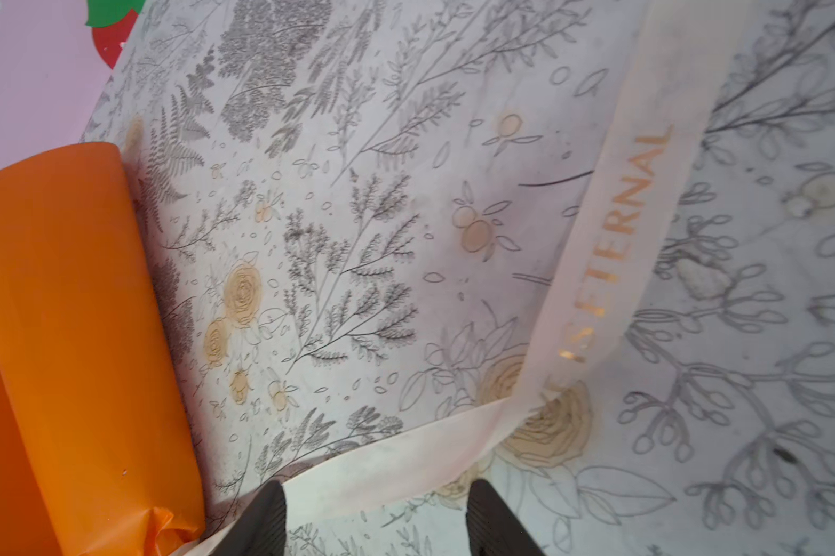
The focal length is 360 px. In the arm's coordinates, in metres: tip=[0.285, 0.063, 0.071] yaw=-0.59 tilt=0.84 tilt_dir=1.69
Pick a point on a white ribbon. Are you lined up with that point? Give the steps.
White ribbon: pixel (690, 33)
Going straight down, the gripper lands at: (462, 449)
Offset right in the picture ≈ 0.081 m
Offset up in the picture ≈ 0.130 m
Picture right, in the arm's axes = (cos(yaw), sin(yaw)) = (cos(-0.59), sin(-0.59)) = (0.831, -0.556)
Picture up, in the arm's axes = (-sin(yaw), cos(yaw)) = (0.556, 0.831)
Move = offset right · picture right + offset up · picture up = 0.081 · (0.831, -0.556) + 0.130 · (0.556, 0.831) = (0.140, 0.063) m
Target = tip + move = (0.285, 0.063) + (0.140, 0.063) = (0.425, 0.126) m
Distance to move = √(0.140² + 0.063²) = 0.154 m
Lined up (within 0.02 m)? 0.154 ≥ 0.02, so no
